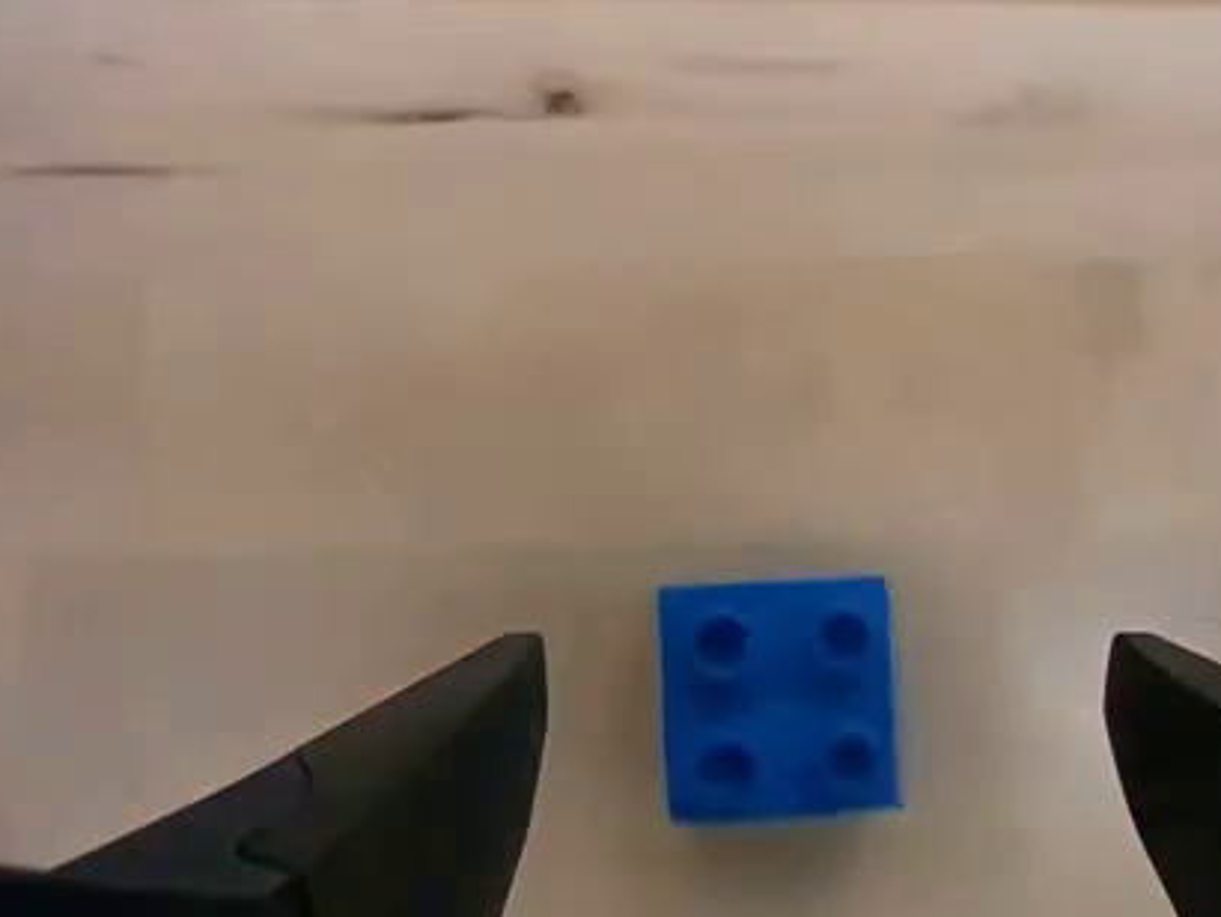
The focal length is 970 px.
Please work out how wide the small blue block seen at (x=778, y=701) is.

3.0 centimeters

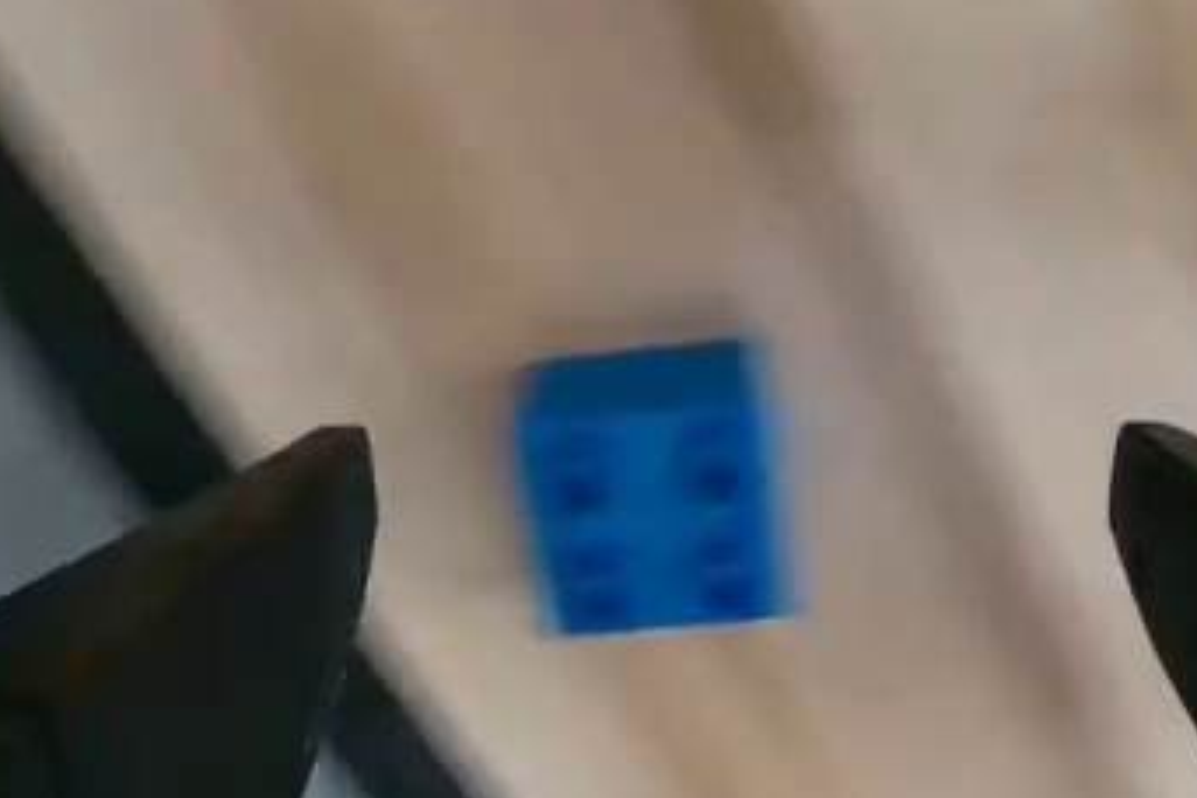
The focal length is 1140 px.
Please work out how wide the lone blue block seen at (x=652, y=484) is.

3.3 centimeters

